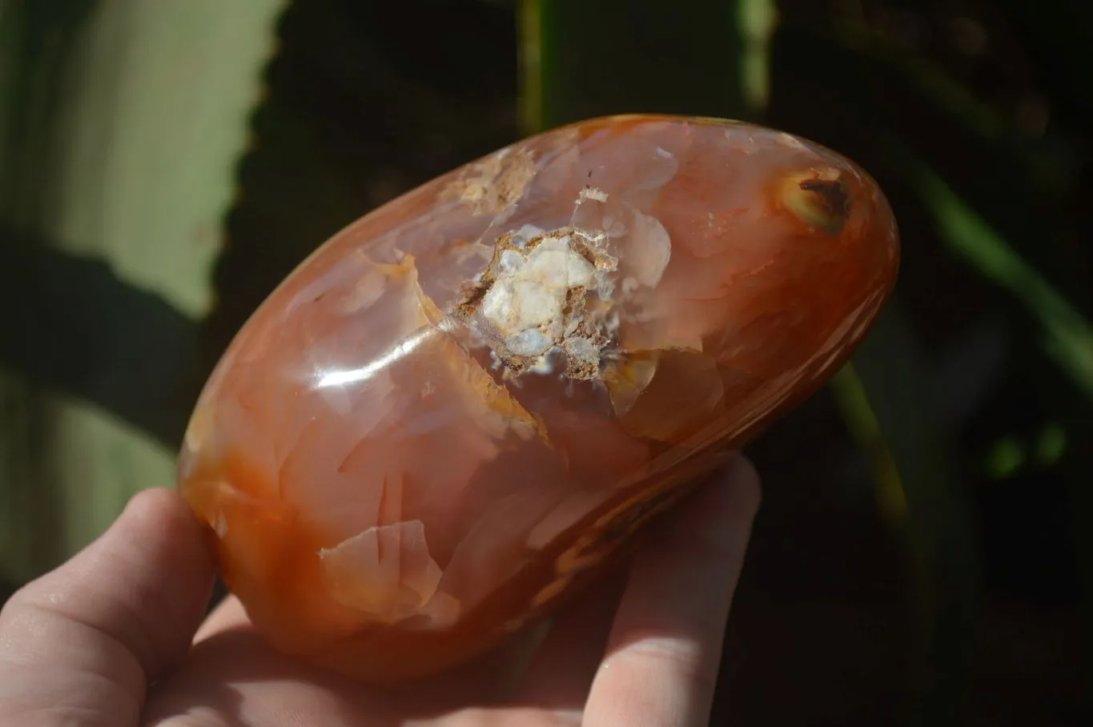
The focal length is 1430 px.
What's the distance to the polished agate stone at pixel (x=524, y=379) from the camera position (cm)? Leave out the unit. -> 21.0
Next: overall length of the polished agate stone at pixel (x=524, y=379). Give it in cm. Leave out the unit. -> 11.3
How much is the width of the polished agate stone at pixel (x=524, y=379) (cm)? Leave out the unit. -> 6.1
